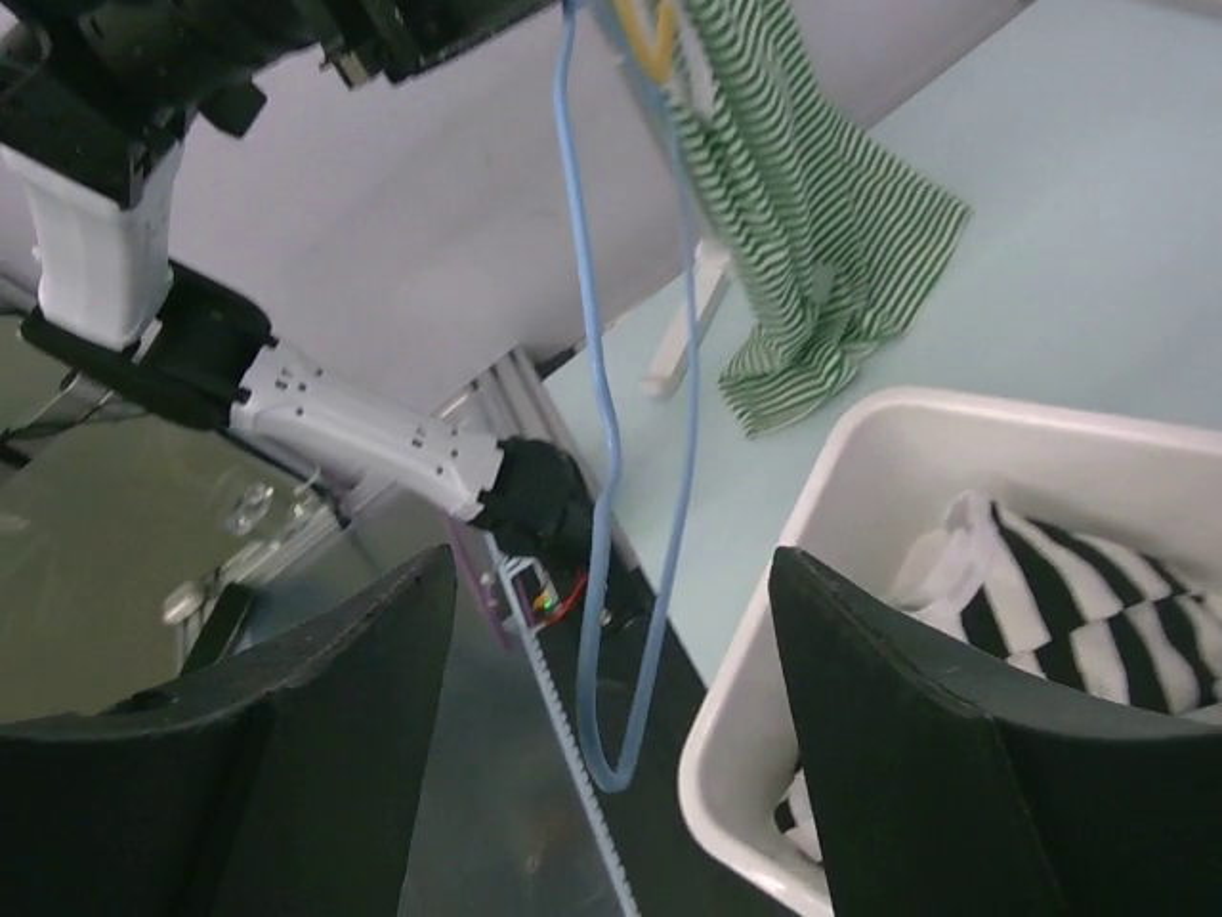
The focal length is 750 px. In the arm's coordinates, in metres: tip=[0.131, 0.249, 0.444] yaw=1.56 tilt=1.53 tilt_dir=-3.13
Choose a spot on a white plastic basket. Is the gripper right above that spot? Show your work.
White plastic basket: at (1135, 482)
Going straight down, the gripper lands at: (948, 853)
Offset right in the picture ≈ 0.150 m
Offset up in the picture ≈ 0.146 m
Picture right, in the arm's axes = (cos(yaw), sin(yaw)) = (cos(1.56), sin(1.56)) = (0.011, 1.000)
Picture up, in the arm's axes = (-sin(yaw), cos(yaw)) = (-1.000, 0.011)
Move = offset right · picture right + offset up · picture up = 0.150 · (0.011, 1.000) + 0.146 · (-1.000, 0.011) = (-0.144, 0.152) m
Goal = tip + move = (0.131, 0.249) + (-0.144, 0.152) = (-0.013, 0.401) m
Length of the move = √((-0.144)² + 0.152²) = 0.209 m
Lined up (within 0.02 m)? 0.209 ≥ 0.02, so no
